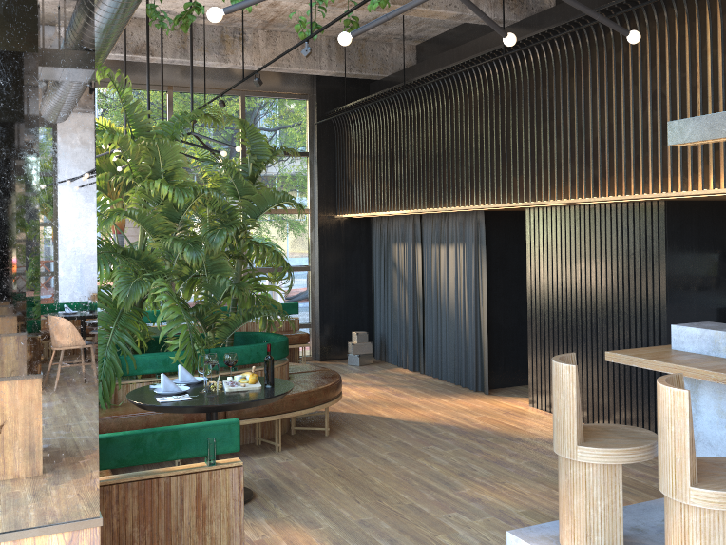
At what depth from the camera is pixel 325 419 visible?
302 inches

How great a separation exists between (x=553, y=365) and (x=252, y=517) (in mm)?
2322

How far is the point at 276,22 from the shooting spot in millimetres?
10515

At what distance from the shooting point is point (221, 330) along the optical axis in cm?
796

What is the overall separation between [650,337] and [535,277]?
1.75m

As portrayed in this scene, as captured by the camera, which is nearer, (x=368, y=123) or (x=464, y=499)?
(x=464, y=499)

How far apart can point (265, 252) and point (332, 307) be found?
146 inches

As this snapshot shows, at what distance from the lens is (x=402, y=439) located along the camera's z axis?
742 cm

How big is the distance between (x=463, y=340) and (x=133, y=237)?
4589 millimetres

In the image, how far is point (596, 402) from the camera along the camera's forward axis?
24.8 ft

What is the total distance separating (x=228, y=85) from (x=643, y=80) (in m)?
6.83

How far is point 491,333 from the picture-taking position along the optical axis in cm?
956

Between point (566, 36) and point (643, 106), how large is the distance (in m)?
1.15

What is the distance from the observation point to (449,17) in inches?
330

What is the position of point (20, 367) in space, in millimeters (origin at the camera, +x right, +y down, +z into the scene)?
(-1195, 329, 3118)

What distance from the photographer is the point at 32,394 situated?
314 centimetres

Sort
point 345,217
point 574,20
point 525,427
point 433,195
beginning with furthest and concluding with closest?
point 345,217, point 433,195, point 525,427, point 574,20

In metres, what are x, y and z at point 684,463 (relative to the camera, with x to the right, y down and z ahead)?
(1.36, 0.81, 3.50)

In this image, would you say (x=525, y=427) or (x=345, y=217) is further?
(x=345, y=217)

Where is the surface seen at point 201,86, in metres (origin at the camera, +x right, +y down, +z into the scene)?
(-2.15, -2.50, 11.43)

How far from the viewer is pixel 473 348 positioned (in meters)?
9.44

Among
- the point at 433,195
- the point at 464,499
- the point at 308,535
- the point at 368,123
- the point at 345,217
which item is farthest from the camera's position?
the point at 345,217

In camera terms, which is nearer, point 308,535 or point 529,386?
point 308,535
